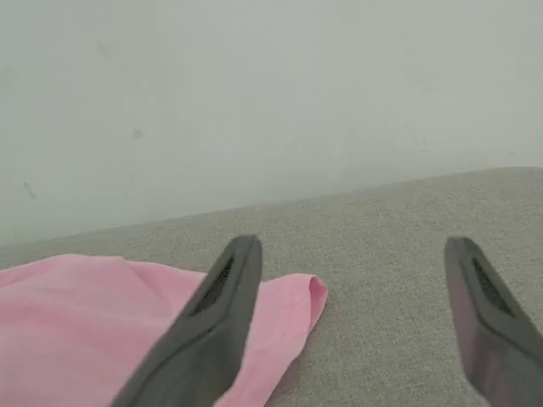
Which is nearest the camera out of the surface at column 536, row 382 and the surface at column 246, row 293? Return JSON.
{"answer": "surface at column 536, row 382"}
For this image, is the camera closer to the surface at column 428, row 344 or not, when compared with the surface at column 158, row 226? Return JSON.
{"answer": true}
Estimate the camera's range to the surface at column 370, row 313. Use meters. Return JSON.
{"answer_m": 0.292}
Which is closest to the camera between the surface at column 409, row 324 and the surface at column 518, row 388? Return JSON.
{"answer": "surface at column 518, row 388"}
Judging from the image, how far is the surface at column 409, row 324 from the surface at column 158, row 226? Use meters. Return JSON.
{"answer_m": 0.235}
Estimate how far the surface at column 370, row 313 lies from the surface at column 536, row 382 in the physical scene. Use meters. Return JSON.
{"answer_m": 0.231}
